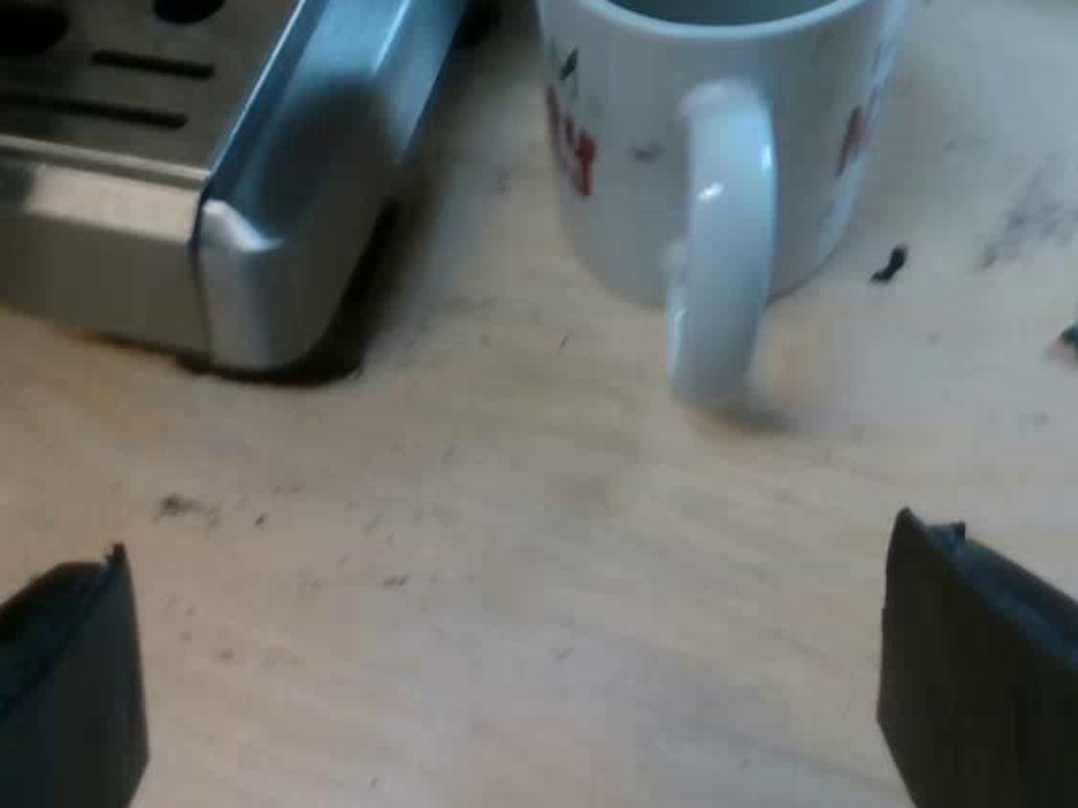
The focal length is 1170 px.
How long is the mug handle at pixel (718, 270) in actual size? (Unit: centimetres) approx. 7.0 cm
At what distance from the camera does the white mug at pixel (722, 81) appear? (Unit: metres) approx. 0.233 m
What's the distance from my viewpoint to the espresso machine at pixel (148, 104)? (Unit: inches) approx. 11.3 in
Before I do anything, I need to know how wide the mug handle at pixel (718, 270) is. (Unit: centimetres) approx. 1.7 cm
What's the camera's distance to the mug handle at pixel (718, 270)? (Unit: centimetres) approx. 22.9 cm
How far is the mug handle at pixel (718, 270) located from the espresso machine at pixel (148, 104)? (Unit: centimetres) approx. 14.8 cm
